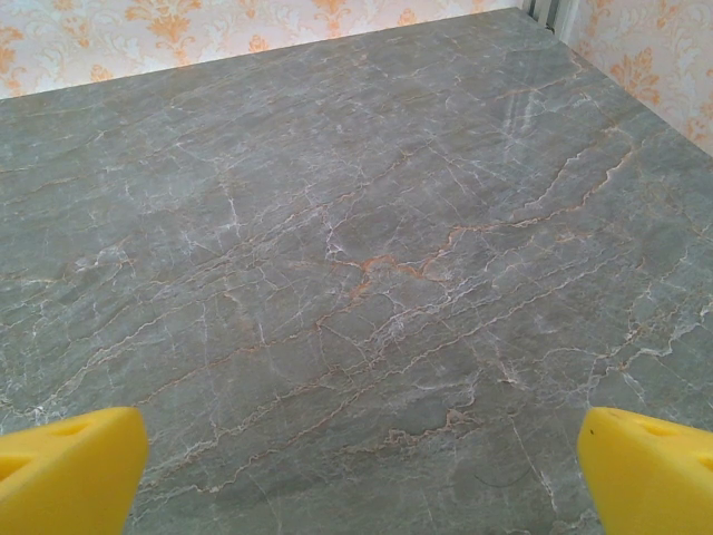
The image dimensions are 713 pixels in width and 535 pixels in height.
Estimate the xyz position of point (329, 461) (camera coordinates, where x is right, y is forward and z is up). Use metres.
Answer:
(-0.011, 0.156, -0.071)

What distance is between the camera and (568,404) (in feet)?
0.535

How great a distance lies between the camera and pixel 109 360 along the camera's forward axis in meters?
0.190

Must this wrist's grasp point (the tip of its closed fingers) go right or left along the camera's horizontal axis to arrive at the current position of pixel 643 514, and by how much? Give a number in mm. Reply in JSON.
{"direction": "right", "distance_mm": 48}

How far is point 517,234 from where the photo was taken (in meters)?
0.219

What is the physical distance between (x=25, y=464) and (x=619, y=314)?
0.663 ft

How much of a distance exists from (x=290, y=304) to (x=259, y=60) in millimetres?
256

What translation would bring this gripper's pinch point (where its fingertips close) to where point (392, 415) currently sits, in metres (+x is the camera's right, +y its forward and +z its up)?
(0.012, 0.072, -0.022)

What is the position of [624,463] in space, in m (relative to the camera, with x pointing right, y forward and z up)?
(0.048, 0.079, -0.036)

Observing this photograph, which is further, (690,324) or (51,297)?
(51,297)

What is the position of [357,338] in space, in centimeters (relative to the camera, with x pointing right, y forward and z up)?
(-0.2, 18.8, -3.2)

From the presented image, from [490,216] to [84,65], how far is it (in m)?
0.373

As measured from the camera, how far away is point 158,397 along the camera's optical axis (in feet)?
0.580

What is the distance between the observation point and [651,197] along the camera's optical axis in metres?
0.229

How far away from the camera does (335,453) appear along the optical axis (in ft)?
0.519

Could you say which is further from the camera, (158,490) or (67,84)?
(67,84)

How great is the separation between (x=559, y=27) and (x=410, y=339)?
1.237ft

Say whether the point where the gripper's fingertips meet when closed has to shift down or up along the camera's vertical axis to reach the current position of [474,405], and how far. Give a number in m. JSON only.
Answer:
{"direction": "down", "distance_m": 0.019}

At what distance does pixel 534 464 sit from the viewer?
0.494 ft

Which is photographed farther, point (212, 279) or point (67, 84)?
point (67, 84)

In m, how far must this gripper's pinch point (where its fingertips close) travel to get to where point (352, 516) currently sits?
0.071

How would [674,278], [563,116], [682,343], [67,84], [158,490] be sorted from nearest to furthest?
[158,490]
[682,343]
[674,278]
[563,116]
[67,84]

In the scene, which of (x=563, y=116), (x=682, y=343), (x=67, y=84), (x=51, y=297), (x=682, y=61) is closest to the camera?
(x=682, y=343)

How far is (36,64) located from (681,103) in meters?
0.515

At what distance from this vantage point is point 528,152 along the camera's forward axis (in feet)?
0.855

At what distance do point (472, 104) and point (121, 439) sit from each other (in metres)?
0.286

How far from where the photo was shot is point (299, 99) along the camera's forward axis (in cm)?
31.9
